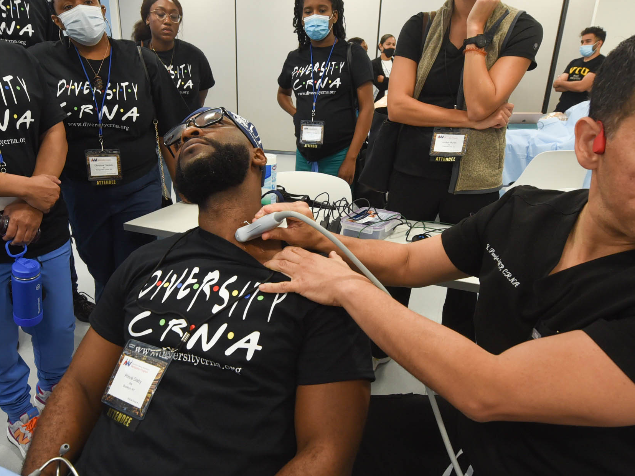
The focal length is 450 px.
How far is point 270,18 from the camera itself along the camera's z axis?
707 centimetres

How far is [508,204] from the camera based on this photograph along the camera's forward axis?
1.10m

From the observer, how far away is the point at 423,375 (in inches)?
33.9

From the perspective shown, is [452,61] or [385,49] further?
[385,49]

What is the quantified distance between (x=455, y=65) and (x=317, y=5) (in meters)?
1.35

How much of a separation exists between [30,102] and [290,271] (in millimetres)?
1168

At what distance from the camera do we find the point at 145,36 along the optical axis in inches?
133

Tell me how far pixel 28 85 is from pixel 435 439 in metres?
1.74

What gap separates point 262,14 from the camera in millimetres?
7095

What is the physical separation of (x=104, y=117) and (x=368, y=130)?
1.67 metres

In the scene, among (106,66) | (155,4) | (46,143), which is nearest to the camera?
(46,143)

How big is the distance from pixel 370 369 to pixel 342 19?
2.63m

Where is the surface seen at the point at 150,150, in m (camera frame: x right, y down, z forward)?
(-0.84, -0.44, 2.14)

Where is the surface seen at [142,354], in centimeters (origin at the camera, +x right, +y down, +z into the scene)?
(-43, 28, 108)

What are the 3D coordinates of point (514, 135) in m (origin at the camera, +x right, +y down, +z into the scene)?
(1.82, -0.98, 4.28)

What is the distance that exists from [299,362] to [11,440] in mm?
1491

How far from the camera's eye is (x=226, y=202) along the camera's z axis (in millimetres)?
1282

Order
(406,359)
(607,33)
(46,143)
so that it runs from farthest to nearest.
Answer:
(607,33) → (46,143) → (406,359)

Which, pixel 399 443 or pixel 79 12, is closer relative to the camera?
pixel 399 443

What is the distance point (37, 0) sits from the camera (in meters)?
2.11

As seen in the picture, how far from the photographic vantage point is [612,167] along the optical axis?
0.83 metres

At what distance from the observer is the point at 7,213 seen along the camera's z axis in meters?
1.44

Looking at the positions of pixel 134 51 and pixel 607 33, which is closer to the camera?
pixel 134 51
